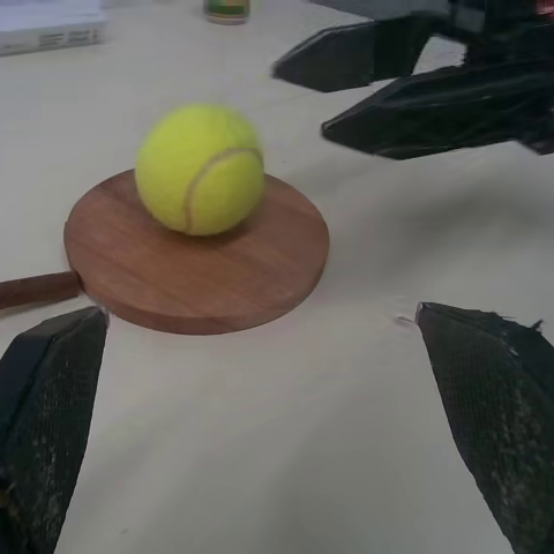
Grasp planning: width of the tennis ball? Give it in cm. Round it. Don't use digits.
Six centimetres
How far from the camera would you say the tennis ball is? Give it in cm. Round it. Don't use digits.
Twenty-one centimetres
